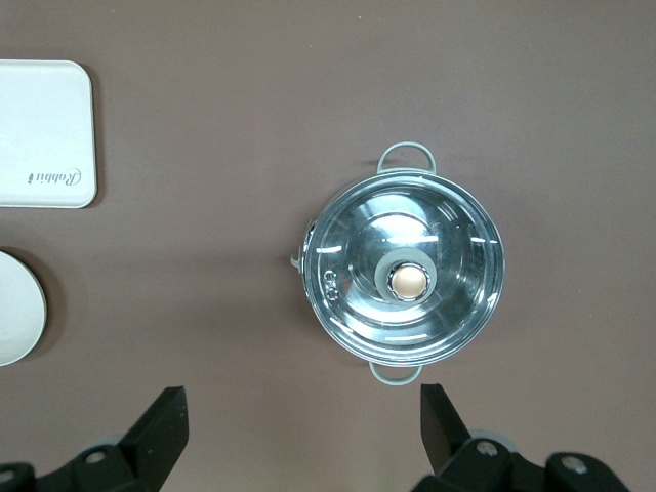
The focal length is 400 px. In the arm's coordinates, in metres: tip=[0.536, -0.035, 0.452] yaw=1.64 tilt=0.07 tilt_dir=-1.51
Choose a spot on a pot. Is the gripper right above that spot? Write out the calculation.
Pot: pixel (400, 261)
Going straight down, the gripper lands at: (341, 257)
Gap right in the picture ≈ 0.070 m
Gap up in the picture ≈ 0.011 m
Picture right, in the arm's axes = (cos(yaw), sin(yaw)) = (cos(1.64), sin(1.64)) = (-0.069, 0.998)
Picture up, in the arm's axes = (-sin(yaw), cos(yaw)) = (-0.998, -0.069)
Move = gap right × picture right + gap up × picture up = 0.070 × (-0.069, 0.998) + 0.011 × (-0.998, -0.069) = (-0.016, 0.069) m
New position = tip + move = (0.536, -0.035) + (-0.016, 0.069) = (0.520, 0.034) m
Distance to move = √((-0.016)² + 0.069²) = 0.071 m
Lined up (within 0.02 m)? 0.071 ≥ 0.02, so no
